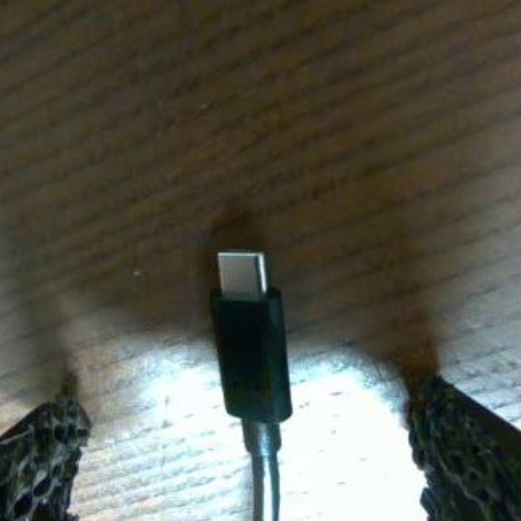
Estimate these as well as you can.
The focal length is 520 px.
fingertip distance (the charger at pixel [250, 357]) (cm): 2
